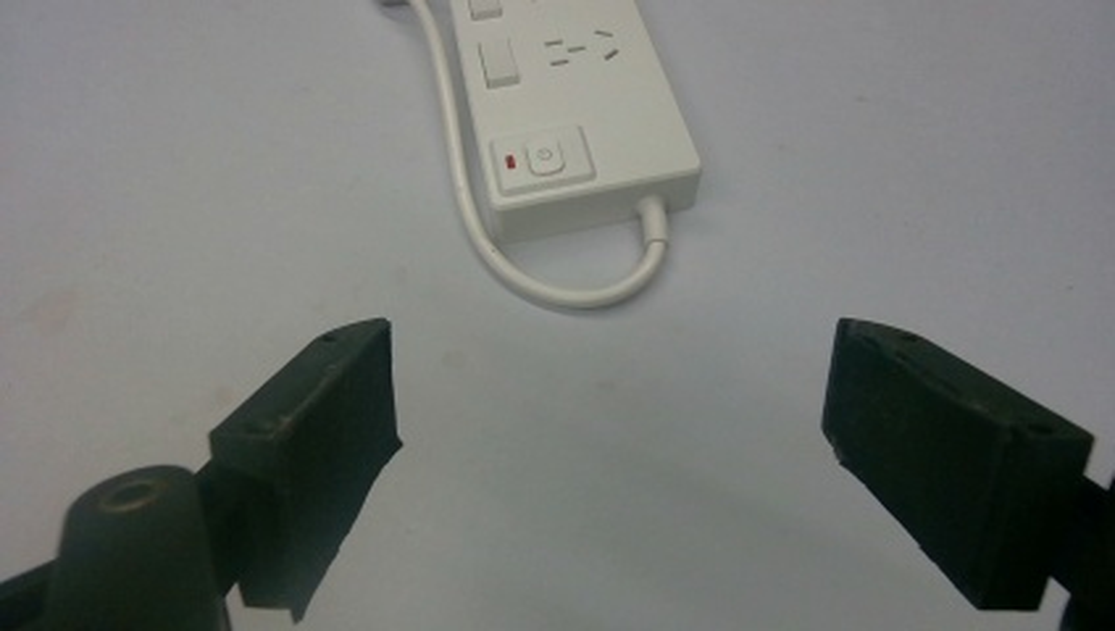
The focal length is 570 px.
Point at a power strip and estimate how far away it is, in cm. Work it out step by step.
Pixel: (587, 148)
Edges: (474, 123), (670, 84)
Apparent size = sqrt((670 - 474)**2 + (123 - 84)**2) = 200 px
Physical size ~ 8.5 cm
Distance from the camera = focal length * physical size / apparent size = 570 * 8.5 / 200 = 24.2 cm
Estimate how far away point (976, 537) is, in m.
0.07
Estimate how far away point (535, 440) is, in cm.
20.4
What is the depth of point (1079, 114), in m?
0.26
